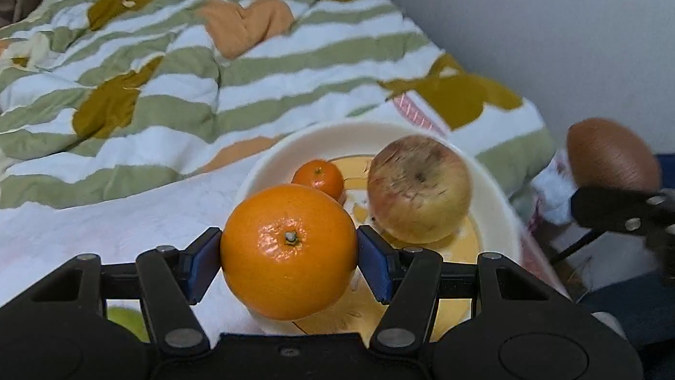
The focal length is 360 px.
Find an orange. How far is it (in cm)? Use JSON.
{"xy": [289, 251], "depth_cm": 12.6}
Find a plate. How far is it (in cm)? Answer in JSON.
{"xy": [493, 197], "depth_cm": 24.2}
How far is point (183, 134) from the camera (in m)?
0.538
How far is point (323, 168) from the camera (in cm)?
25.2
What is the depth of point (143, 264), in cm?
9.5
